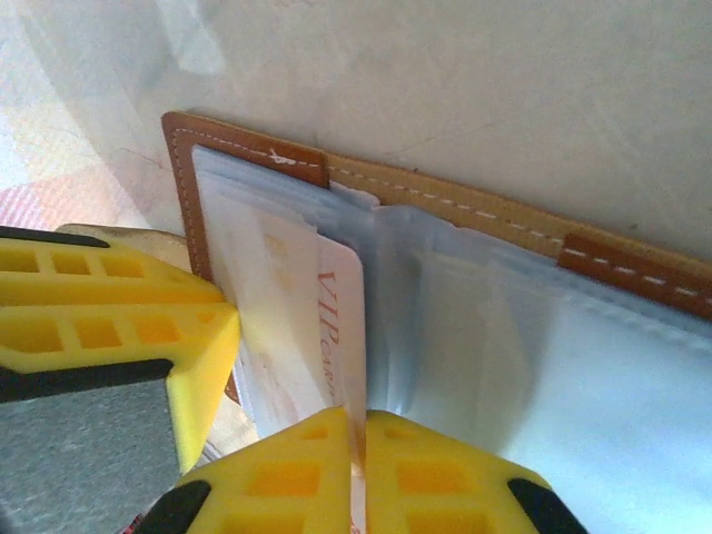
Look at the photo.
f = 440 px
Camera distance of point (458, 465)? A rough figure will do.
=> around 68 mm
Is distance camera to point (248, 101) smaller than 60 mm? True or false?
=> false
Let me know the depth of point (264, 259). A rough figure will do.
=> around 102 mm
